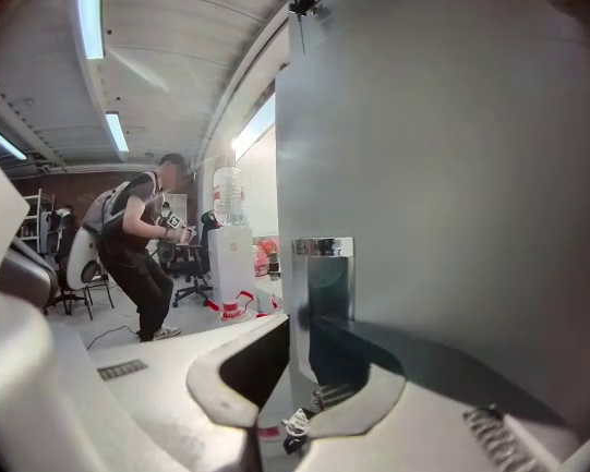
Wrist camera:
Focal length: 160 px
- foreground pick, the spot at pixel column 253, row 282 vs the spot at pixel column 208, row 225: the spot at pixel column 253, row 282
- nearer of the spot at pixel column 178, row 198 and the spot at pixel column 189, row 128: the spot at pixel column 189, row 128
- the spot at pixel column 241, row 228 distance from the spot at pixel column 189, row 128: 8.8 feet
- greater camera distance (the spot at pixel column 218, row 154, the spot at pixel column 241, row 228): the spot at pixel column 218, row 154
- est. distance the spot at pixel column 253, row 282 to the spot at pixel column 178, row 198: 11.0 feet
- depth to the spot at pixel column 231, row 174: 3.9 feet
